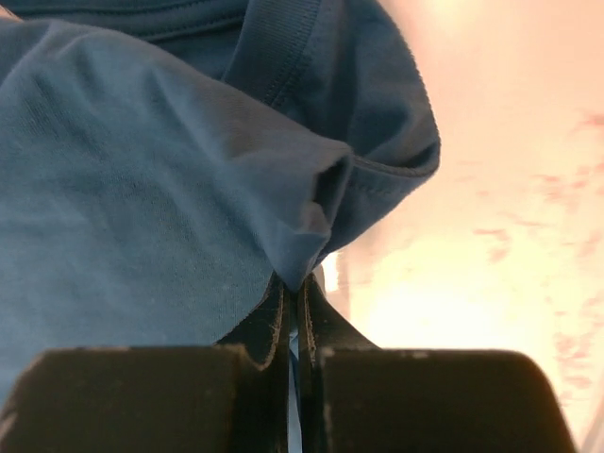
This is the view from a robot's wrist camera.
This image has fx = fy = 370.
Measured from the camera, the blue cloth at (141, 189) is 0.155 m away.
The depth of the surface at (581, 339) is 0.186 m.
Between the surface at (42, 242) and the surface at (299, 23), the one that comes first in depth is the surface at (299, 23).
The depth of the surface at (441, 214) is 0.156 m.
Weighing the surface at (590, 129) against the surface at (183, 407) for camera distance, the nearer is the surface at (183, 407).
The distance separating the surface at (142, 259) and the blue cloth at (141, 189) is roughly 0.033 m.
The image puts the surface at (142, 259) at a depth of 0.167 m.
